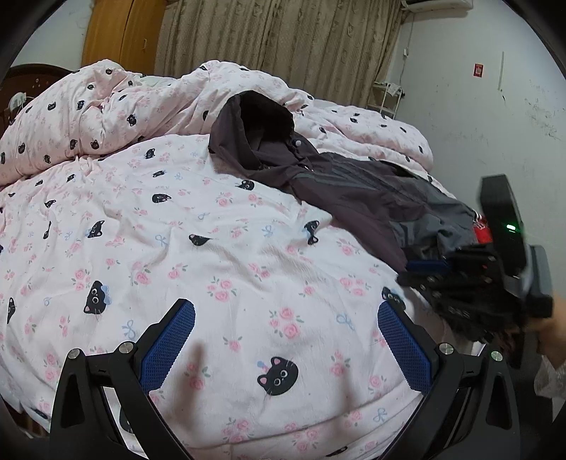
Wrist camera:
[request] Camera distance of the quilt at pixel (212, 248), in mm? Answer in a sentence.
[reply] The quilt at pixel (212, 248) sits 203 mm from the camera.
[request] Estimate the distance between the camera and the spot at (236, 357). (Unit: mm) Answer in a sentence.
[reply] The spot at (236, 357) is at a depth of 135 mm.
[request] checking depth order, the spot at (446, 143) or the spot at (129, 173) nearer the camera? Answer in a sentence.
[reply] Between the spot at (446, 143) and the spot at (129, 173), the one that comes first in depth is the spot at (129, 173).
